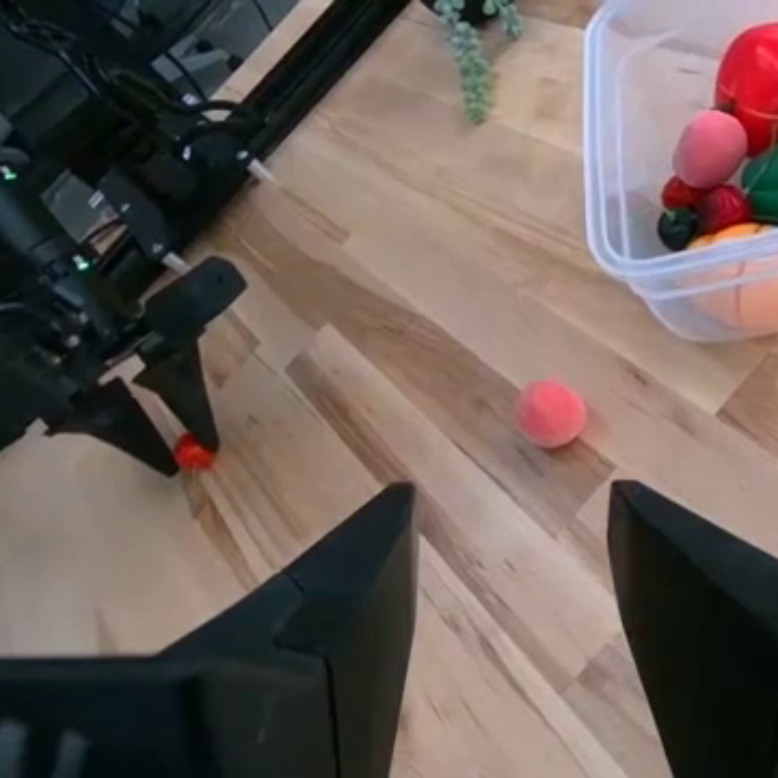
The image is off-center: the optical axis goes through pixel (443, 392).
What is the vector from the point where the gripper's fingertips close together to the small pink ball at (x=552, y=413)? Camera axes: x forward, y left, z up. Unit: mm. 218, -33, 8
